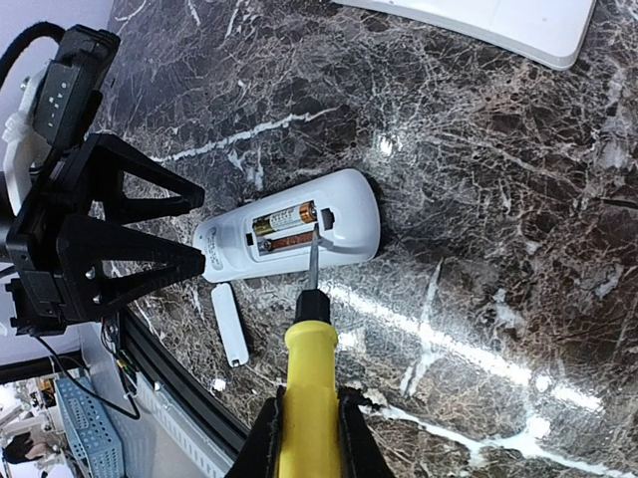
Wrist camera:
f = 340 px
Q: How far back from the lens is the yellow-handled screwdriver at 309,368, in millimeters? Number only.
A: 100
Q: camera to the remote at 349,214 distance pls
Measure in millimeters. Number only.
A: 155
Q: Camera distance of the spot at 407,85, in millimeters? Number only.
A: 148
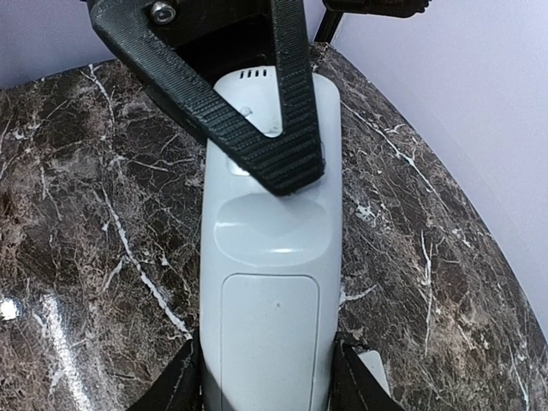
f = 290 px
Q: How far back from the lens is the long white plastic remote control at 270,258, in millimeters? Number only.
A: 81
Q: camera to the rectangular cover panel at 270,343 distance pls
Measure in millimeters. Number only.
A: 77
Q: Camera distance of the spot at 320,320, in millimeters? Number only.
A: 79
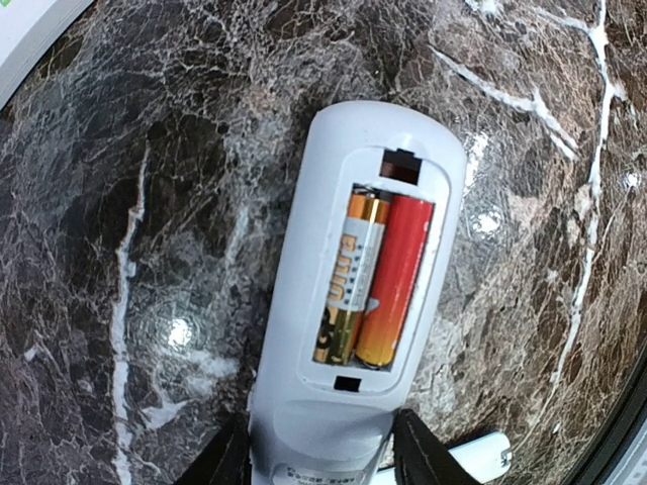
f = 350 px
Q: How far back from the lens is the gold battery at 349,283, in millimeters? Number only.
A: 80
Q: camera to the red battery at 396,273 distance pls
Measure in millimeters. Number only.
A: 80
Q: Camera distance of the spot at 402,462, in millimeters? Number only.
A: 81
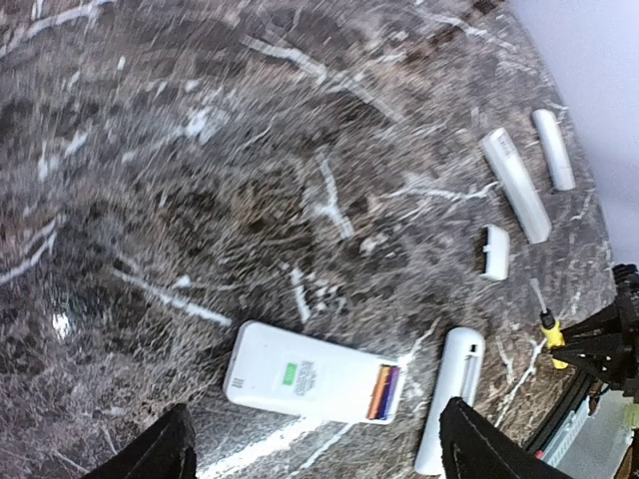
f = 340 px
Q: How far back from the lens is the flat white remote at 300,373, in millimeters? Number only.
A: 215
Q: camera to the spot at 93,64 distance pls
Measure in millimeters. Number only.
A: 200
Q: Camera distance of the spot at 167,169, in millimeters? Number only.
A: 216
